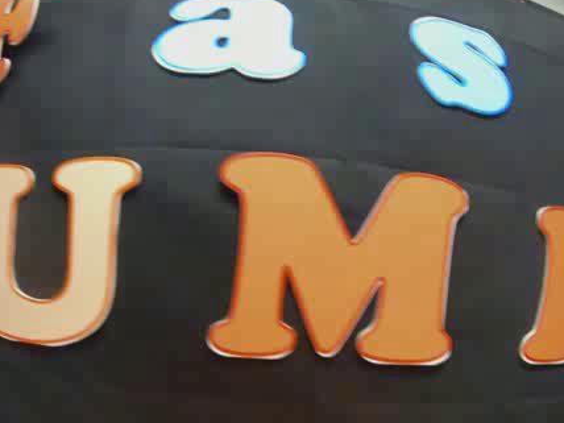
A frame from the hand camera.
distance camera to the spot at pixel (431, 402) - 0.587 metres
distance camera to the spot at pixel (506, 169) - 0.648 metres
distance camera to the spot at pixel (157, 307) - 0.556 metres
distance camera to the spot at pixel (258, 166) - 0.601 metres
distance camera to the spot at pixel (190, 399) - 0.535 metres
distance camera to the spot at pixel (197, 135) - 0.614 metres
